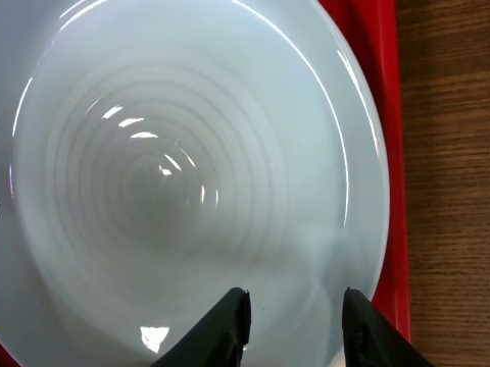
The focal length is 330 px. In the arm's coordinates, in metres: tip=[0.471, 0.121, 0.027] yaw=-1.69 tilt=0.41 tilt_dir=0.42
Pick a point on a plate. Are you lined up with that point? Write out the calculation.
Plate: at (180, 167)
Going straight down, the gripper lands at: (309, 272)
Gap right in the image ≈ -0.052 m
Gap up in the image ≈ 0.037 m
Image right, in the arm's axes = (cos(yaw), sin(yaw)) = (cos(-1.69), sin(-1.69)) = (-0.119, -0.993)
Image up, in the arm's axes = (-sin(yaw), cos(yaw)) = (0.993, -0.119)
Move = gap right · image right + gap up · image up = -0.052 · (-0.119, -0.993) + 0.037 · (0.993, -0.119) = (0.043, 0.047) m
Goal = tip + move = (0.471, 0.121) + (0.043, 0.047) = (0.514, 0.168) m
Length of the move = √(0.043² + 0.047²) = 0.064 m
Lined up (within 0.02 m)? 0.064 ≥ 0.02, so no
